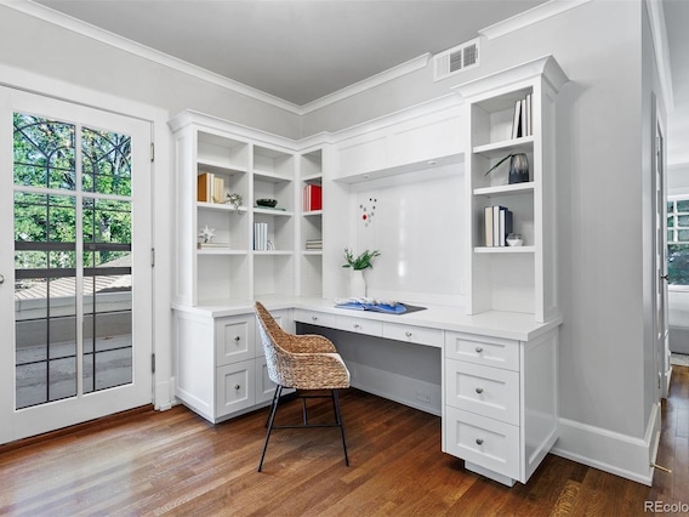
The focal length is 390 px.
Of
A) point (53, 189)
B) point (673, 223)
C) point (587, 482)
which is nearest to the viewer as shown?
point (587, 482)

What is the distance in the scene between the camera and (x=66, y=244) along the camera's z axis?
99.9 inches

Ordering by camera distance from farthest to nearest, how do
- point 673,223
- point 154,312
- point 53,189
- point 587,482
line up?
point 673,223 → point 154,312 → point 53,189 → point 587,482

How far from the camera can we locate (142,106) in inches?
114

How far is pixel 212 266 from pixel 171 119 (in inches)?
47.8

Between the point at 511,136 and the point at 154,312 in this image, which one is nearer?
the point at 511,136

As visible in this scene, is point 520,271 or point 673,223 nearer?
point 520,271

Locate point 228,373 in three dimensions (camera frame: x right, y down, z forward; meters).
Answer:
(-0.83, 0.82, 2.73)

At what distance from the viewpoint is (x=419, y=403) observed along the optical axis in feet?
9.89

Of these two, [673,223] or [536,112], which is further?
[673,223]

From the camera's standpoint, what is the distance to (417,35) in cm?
277

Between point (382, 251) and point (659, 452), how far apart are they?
2.20 metres

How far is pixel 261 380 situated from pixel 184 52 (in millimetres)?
2588

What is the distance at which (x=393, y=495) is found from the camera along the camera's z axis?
1.92 meters

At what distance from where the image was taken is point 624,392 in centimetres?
218

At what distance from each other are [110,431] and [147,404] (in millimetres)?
367

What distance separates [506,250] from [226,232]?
7.48 feet

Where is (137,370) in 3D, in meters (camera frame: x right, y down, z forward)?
(-1.56, 0.84, 2.87)

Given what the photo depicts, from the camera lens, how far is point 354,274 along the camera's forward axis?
333 cm

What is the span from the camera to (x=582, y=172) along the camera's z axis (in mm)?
2307

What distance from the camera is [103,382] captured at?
270 cm

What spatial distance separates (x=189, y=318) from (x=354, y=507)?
1.77m

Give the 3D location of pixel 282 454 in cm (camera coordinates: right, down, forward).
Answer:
(-38, 117, 230)
